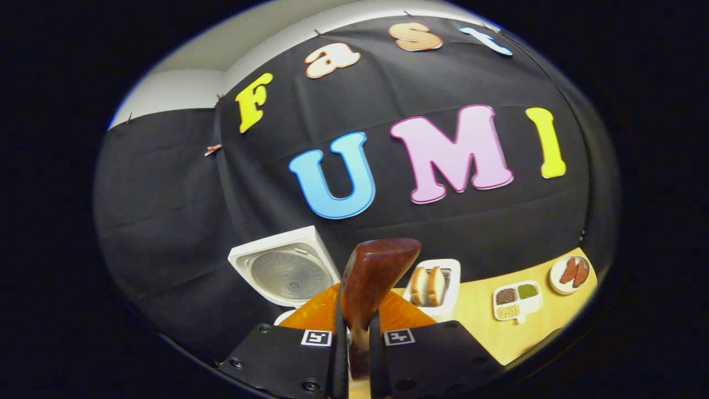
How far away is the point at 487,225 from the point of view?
49.1 centimetres

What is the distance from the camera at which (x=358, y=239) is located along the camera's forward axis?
25.74 inches

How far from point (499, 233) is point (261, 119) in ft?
3.59

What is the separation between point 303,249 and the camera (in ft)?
1.10

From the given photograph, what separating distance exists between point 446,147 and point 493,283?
0.53 m

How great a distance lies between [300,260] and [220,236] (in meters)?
0.76

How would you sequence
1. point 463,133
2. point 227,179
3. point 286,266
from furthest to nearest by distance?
point 227,179 > point 463,133 > point 286,266

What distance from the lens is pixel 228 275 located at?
31.84 inches

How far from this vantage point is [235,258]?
309mm

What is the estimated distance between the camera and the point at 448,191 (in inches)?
20.34

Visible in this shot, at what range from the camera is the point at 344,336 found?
0.217 ft

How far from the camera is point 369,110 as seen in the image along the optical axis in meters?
0.52

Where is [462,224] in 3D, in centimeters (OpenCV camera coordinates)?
(35.9, 7.7, 52.3)

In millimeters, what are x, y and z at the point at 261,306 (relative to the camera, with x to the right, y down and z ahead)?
(-640, 782, 884)

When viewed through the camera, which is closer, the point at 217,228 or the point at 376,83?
the point at 376,83

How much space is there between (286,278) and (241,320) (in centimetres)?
104.1

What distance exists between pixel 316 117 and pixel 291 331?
0.67 m

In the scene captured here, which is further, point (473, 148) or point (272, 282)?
point (473, 148)

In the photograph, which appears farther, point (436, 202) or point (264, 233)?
point (264, 233)

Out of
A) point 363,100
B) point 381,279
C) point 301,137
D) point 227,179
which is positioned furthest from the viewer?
point 227,179

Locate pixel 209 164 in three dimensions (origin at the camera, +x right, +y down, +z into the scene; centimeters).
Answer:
(-75.5, -23.2, 65.7)

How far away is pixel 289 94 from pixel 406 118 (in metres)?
0.49

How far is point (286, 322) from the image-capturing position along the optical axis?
0.236 feet
